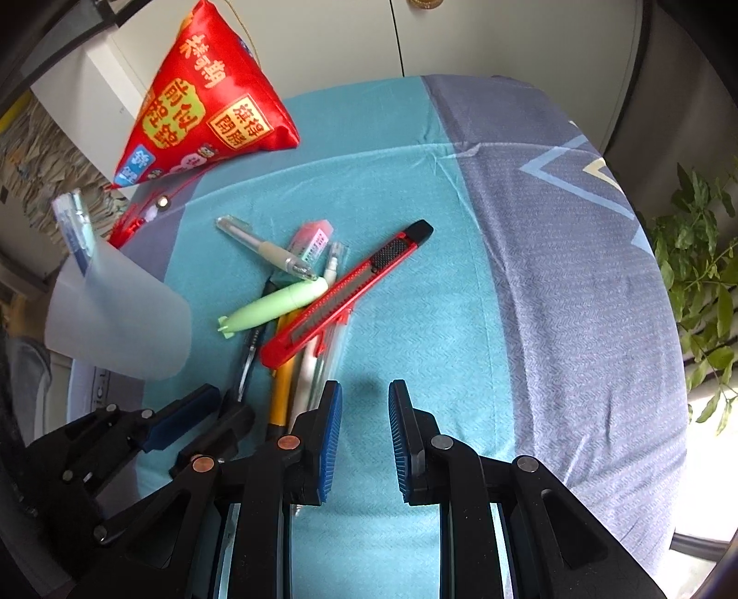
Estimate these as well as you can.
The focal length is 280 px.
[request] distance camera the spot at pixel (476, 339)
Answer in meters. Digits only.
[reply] 0.139
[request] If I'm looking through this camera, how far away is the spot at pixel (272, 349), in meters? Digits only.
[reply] 0.136
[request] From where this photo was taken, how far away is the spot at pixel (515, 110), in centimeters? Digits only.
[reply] 20.2
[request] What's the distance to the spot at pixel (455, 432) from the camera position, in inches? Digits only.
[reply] 4.9
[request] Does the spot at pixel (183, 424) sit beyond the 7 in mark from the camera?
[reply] no
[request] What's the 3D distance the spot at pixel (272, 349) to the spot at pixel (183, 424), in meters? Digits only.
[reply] 0.067
